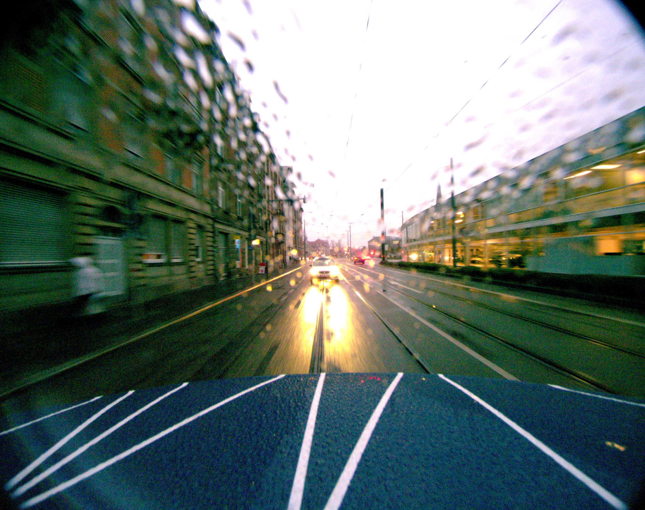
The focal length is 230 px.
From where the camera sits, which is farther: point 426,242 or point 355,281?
point 426,242

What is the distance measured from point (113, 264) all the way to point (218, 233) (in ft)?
24.6

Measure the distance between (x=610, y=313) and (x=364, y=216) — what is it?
58.7 feet

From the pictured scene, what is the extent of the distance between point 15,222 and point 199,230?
7759mm

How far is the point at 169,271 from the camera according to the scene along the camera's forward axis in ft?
33.4

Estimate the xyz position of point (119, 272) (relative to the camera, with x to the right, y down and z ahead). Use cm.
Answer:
(-713, 62, 805)

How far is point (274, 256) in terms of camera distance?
102 ft

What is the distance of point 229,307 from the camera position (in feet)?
27.1

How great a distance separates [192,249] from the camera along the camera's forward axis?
38.7 ft

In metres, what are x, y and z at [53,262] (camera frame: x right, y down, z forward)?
(-7.09, 0.20, 6.07)

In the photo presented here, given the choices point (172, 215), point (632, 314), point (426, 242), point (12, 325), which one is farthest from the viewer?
point (426, 242)

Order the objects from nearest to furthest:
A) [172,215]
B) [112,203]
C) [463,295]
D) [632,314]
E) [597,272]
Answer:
[632,314], [112,203], [463,295], [172,215], [597,272]

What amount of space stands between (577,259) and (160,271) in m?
20.4

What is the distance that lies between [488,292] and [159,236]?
14.1 m

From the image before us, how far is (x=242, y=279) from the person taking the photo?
1767cm

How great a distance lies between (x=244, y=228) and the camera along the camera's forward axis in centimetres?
1914

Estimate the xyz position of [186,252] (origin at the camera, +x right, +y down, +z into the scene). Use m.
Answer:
(-6.77, -0.11, 11.44)

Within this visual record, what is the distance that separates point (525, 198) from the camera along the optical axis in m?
14.9

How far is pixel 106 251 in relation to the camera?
7609 mm

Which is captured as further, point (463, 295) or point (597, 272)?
point (597, 272)

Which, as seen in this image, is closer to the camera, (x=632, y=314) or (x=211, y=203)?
(x=632, y=314)

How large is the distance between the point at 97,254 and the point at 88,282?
2203mm

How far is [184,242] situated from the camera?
1139 centimetres
